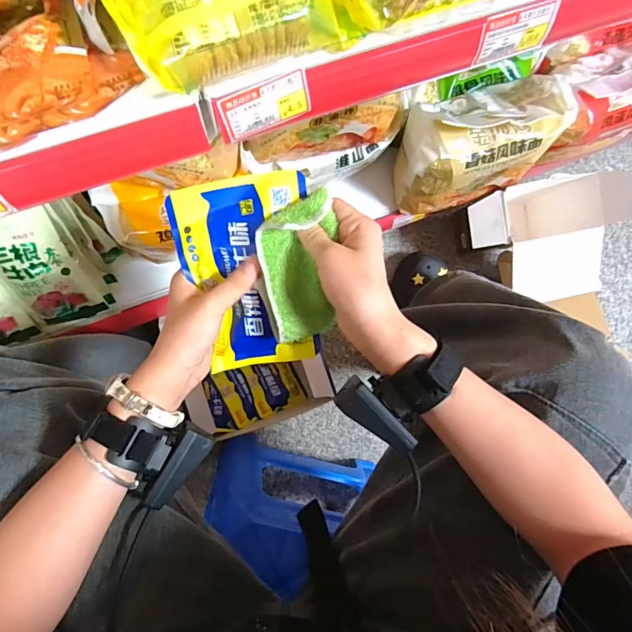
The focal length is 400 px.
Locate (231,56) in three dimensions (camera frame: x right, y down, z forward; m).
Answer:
(-0.061, -0.186, 0.289)

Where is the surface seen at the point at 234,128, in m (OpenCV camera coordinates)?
(-0.068, -0.156, 0.334)

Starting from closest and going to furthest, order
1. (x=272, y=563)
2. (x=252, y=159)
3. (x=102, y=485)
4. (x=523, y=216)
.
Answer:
1. (x=102, y=485)
2. (x=272, y=563)
3. (x=252, y=159)
4. (x=523, y=216)

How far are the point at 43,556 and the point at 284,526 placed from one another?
279 millimetres

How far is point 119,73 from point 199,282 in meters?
0.17

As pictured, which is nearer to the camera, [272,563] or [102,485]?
[102,485]

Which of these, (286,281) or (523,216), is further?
(523,216)

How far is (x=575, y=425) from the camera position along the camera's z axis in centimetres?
31.6

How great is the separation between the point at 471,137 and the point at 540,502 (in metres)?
0.47

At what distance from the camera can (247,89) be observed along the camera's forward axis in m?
0.31

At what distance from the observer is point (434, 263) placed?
750 millimetres

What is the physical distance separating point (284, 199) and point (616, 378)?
299 mm

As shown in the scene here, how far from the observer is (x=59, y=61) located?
28.1cm

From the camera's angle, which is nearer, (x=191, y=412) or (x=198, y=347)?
(x=198, y=347)

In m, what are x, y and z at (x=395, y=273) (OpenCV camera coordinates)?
(0.159, -0.086, 0.812)

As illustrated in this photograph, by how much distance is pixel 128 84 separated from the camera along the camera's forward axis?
0.30 m

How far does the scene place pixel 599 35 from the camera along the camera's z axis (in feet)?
2.00

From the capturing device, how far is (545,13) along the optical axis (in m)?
0.36

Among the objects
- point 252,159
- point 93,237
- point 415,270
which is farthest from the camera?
point 415,270

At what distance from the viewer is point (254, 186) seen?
1.056 ft

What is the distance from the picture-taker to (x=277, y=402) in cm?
74.2

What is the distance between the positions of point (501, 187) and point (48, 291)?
28.05 inches

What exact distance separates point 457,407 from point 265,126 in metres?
0.28
